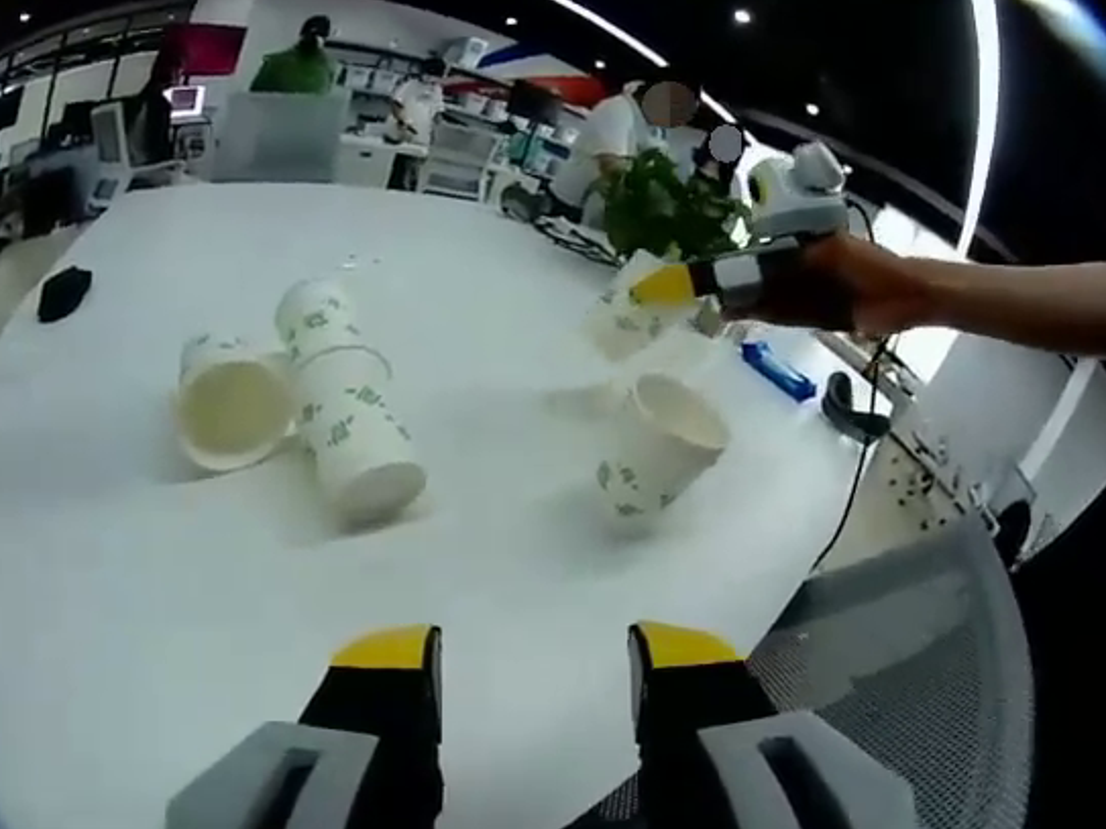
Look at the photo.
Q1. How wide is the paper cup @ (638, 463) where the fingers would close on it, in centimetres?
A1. Roughly 6 cm

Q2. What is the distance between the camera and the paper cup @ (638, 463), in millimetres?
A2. Roughly 256 mm

